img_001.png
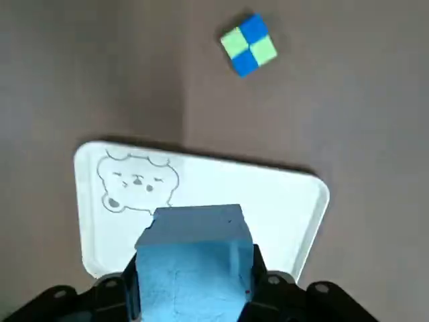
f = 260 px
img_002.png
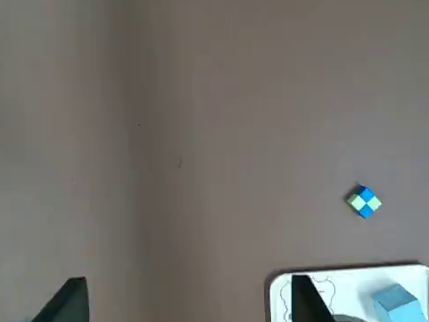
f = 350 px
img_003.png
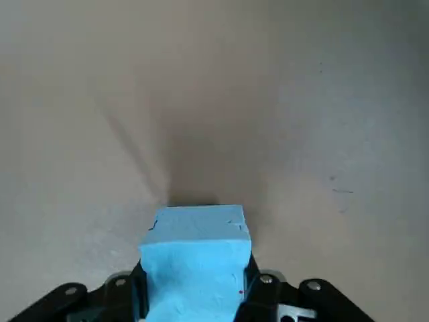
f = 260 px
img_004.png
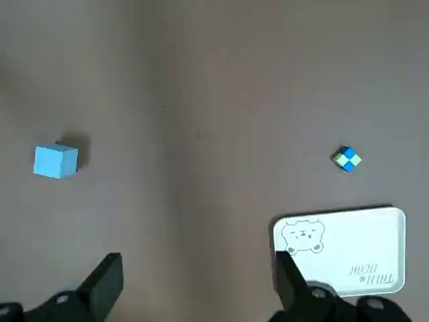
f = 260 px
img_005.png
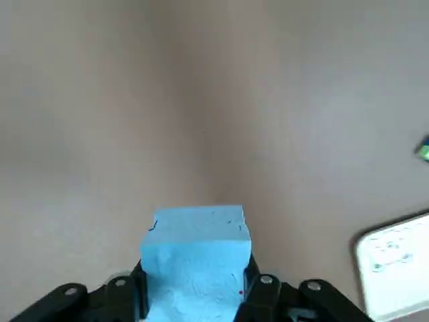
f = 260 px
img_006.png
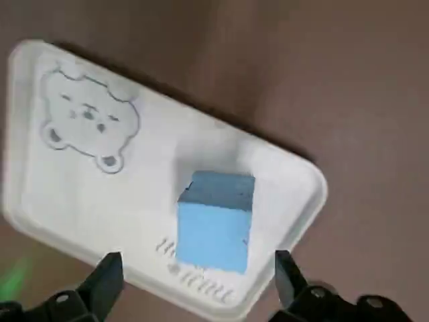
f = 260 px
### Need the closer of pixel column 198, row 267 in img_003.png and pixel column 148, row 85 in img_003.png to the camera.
It's pixel column 198, row 267 in img_003.png.

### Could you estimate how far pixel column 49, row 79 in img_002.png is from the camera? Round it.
About 0.60 m.

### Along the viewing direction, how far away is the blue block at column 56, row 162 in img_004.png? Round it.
Roughly 0.54 m from the viewpoint.

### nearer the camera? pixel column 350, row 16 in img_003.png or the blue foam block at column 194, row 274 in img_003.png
I'd say the blue foam block at column 194, row 274 in img_003.png.

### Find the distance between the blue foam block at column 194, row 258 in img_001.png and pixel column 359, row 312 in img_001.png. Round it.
Best guess: 0.07 m.

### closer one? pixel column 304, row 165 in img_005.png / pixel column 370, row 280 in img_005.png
Pixel column 304, row 165 in img_005.png is in front.

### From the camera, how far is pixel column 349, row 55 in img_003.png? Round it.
Roughly 0.20 m from the viewpoint.

